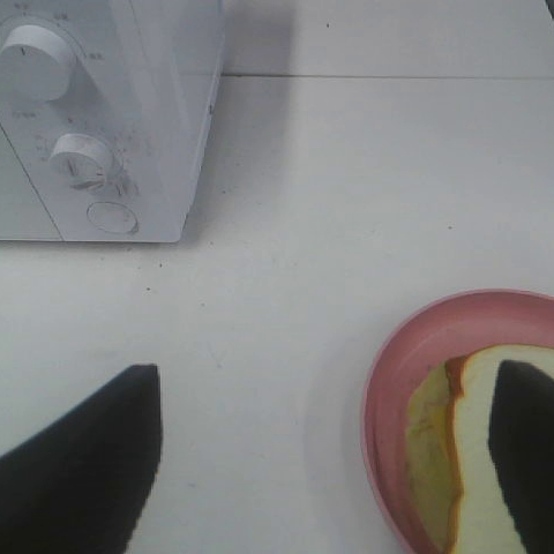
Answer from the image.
How far from the camera would you say the sandwich at (477, 456) is (cm)? Return JSON.
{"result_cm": 32.3}
The sandwich at (477, 456), left of the hand or right of it? Return JSON.
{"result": "right"}
I want to know the distance between the gripper fingertips and the plate at (500, 312). (in cm) Return JSON.
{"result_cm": 32.7}
Relative to the claw's center line in the wrist camera, how far up or down is the sandwich at (477, 456) (cm)? Return JSON. Use signs: + is down.
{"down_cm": 14.8}
